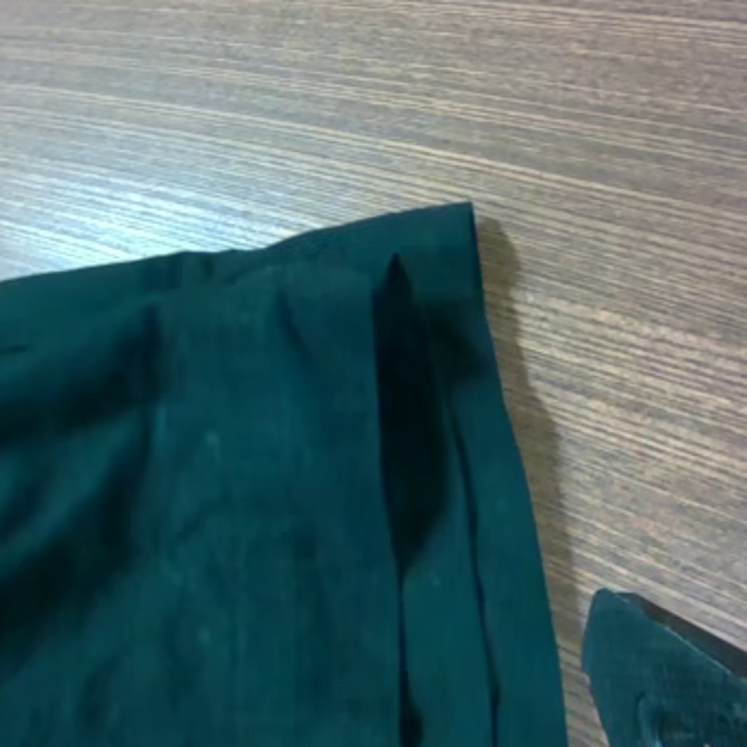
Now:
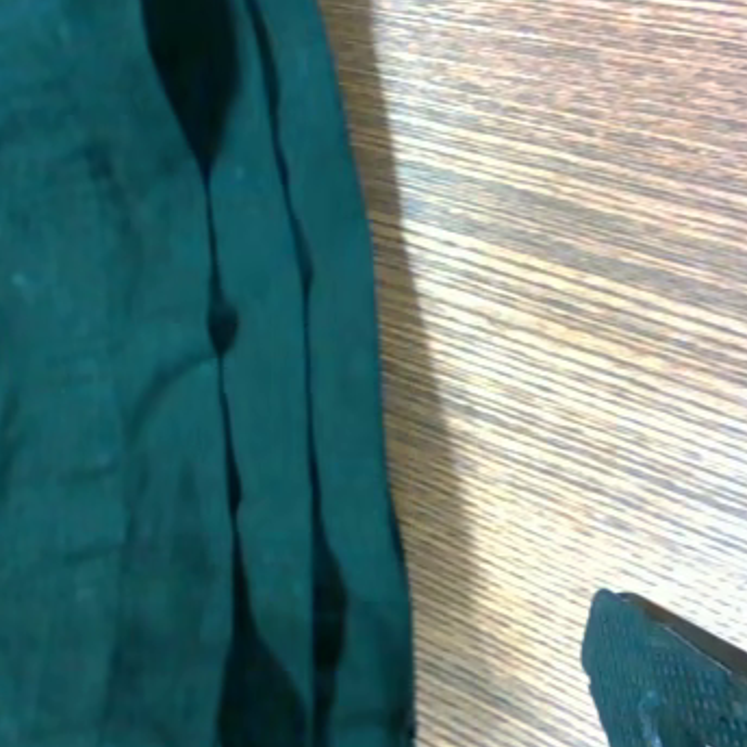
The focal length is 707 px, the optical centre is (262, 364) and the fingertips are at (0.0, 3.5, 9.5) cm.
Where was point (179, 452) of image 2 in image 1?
out of view
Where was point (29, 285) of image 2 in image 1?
[214, 645]
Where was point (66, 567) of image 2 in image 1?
out of view
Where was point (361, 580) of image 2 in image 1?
out of view
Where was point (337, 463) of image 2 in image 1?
out of view
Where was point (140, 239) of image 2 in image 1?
[332, 625]
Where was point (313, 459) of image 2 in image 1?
out of view
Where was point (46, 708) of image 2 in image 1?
out of view
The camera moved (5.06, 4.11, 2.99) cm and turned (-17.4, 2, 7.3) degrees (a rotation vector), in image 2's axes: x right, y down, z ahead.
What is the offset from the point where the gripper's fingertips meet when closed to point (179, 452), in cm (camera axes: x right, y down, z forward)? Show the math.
Same point in image 1: out of view, so can't triangulate
Estimated depth ≈ 17.5 cm
Right of the camera = (x - centre x) * depth / focal length = (179 - 262) * 17.5 / 707 = -2.1 cm
Down from the camera = (y - centre y) * depth / focal length = (452 - 364) * 17.5 / 707 = 2.2 cm
Offset = (right, down, depth) - fingertips = (-2.1, 2.2, 17.5) - (0.0, 3.5, 9.5) = (-2.1, -1.3, 8.0) cm
Between the fingers? no
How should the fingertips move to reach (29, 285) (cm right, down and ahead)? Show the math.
Same point in image 1: (214, 645)
Lens distortion: small
With the camera's turn undone = (214, 645) rotated by (17.4, -2, -7.3) degrees = (214, 423)
Disparity in x = 214 - 29 = 185 px
Pixels from centre = 214 - 262 = -48 px
Depth = (focal length * move right - pixels from centre * move ahead) / disparity = (707 * 5.06 - (-48) * 2.99) / 185 = (3577.42 - (-143.52)) / 185 = 3720.94 / 185 = 20.1 cm
Right of the camera = (x - centre x) * depth / focal length = (29 - 262) * 20.1 / 707 = -6.6 cm
Down from the camera = (y - centre y) * depth / focal length = (285 - 364) * 20.1 / 707 = -2.2 cm
Offset = (right, down, depth) - fingertips = (-6.6, -2.2, 20.1) - (0.0, 3.5, 9.5) = (-6.6, -5.7, 10.6) cm
Between the fingers? no
